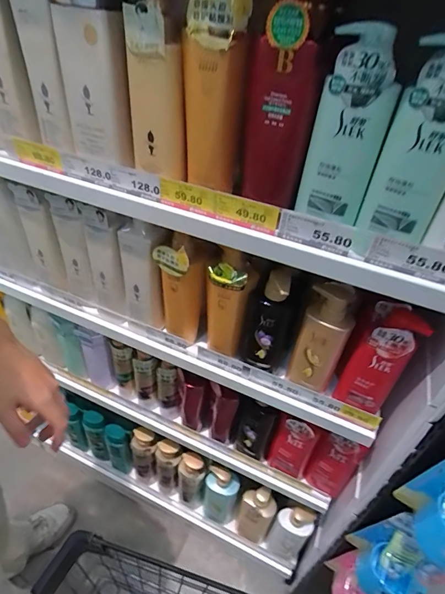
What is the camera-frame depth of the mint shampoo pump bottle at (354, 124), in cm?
38.6
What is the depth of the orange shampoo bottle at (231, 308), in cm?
61.3
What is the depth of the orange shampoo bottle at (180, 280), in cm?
62.9
